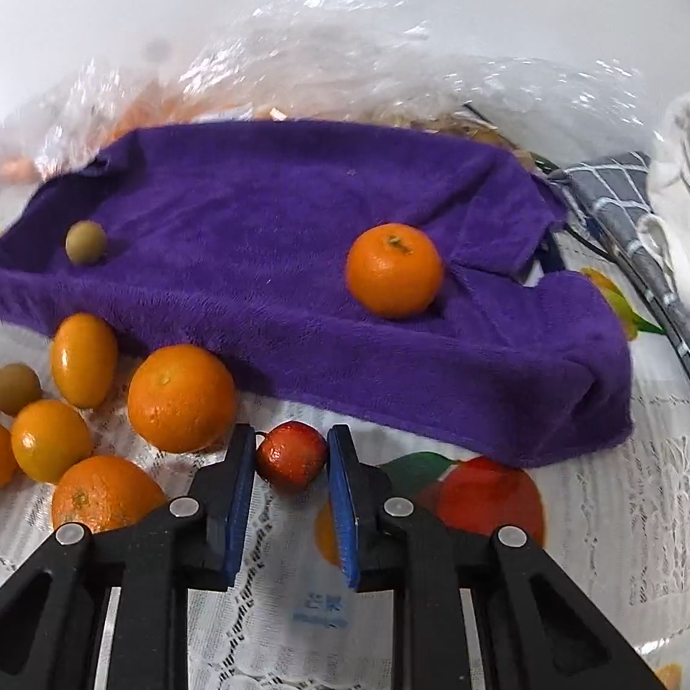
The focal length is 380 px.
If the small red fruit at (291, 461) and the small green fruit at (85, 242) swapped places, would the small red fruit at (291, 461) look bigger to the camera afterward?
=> No
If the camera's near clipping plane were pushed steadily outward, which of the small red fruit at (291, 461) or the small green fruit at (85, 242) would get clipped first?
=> The small red fruit
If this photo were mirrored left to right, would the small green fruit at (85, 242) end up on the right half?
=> Yes
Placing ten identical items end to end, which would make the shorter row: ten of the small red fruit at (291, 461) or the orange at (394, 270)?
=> The small red fruit
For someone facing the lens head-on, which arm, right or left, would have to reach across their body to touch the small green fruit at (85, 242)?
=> Left
